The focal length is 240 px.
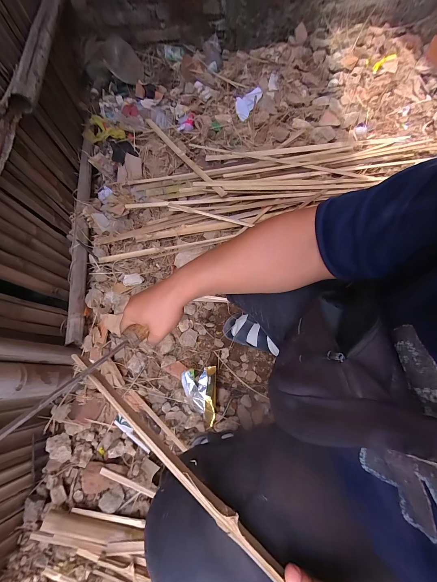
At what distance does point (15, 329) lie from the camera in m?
0.57

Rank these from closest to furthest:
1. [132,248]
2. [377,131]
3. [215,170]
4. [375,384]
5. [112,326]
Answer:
[375,384]
[112,326]
[132,248]
[215,170]
[377,131]

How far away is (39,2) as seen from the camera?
821mm

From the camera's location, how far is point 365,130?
984mm

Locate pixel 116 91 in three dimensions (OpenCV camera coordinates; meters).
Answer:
(-0.463, -0.907, 1.081)

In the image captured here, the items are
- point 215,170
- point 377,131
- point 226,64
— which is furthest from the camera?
point 226,64

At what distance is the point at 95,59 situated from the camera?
3.439 ft

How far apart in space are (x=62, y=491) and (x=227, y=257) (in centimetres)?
69.6

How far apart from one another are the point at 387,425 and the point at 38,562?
0.80 metres

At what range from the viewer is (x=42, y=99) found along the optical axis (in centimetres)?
77.9

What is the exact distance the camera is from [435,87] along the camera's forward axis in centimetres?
102.0

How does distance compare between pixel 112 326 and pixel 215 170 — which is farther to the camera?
pixel 215 170

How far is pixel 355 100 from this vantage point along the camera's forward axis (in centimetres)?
103.9

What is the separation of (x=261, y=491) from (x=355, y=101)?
141.2 cm

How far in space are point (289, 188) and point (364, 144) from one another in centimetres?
39.9

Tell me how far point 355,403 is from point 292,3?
5.694 feet

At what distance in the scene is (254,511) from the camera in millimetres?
290

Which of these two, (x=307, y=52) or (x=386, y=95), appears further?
(x=307, y=52)

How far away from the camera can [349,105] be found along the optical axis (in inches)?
40.69

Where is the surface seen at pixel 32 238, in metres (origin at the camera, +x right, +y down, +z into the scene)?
(-0.510, -0.144, 0.654)

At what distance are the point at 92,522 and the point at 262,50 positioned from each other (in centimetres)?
183.1

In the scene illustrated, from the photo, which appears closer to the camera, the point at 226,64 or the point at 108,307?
the point at 108,307

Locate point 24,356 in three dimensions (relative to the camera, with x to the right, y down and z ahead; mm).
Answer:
(-438, 149, 537)
